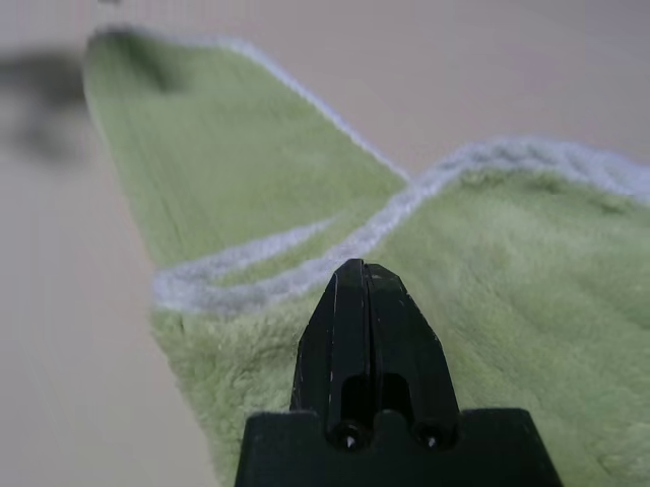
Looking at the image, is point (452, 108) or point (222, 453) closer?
point (222, 453)

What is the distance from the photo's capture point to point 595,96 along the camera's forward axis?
294 millimetres

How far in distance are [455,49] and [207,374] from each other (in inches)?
13.78

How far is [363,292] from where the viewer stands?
105 millimetres

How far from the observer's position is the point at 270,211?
0.171 metres

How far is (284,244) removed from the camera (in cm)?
15.7

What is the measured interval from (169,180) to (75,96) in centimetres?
14.9

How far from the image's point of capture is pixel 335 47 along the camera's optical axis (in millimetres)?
348

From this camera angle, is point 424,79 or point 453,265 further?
point 424,79

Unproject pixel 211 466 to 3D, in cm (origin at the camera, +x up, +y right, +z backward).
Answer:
(-6.5, -3.1, -11.6)

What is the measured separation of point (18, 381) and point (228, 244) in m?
0.083

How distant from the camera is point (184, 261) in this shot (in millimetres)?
154

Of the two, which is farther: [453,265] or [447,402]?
[453,265]

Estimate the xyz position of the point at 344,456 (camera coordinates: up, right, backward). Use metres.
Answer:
(-0.032, 0.004, -0.061)

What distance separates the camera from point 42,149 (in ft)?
0.748

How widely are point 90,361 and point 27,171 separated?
133 millimetres

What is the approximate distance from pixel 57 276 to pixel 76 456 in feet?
0.251

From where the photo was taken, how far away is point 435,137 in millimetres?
246

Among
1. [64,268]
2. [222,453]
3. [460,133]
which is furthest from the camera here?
[460,133]

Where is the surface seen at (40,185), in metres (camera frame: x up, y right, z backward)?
(0.030, -0.144, -0.205)

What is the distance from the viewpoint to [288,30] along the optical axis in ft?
1.227

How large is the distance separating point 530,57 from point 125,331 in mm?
377

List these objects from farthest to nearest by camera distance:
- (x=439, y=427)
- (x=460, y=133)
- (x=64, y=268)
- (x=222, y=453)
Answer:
1. (x=460, y=133)
2. (x=64, y=268)
3. (x=222, y=453)
4. (x=439, y=427)
